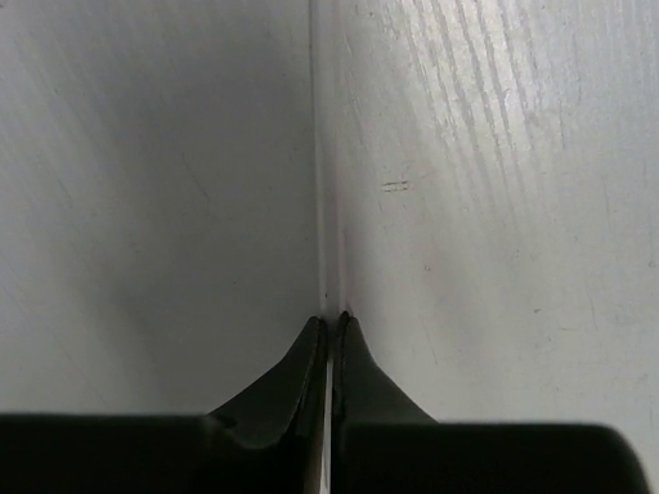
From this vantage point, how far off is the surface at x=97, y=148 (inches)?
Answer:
Roughly 5.1 in.
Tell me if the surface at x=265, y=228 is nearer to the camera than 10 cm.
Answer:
No.
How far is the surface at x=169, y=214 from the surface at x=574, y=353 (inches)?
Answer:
Roughly 5.0 in.
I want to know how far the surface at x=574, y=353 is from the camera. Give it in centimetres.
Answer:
Roughly 15.2 cm.
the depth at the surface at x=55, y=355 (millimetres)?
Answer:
Roughly 154 mm.
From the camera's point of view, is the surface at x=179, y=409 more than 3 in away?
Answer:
Yes.
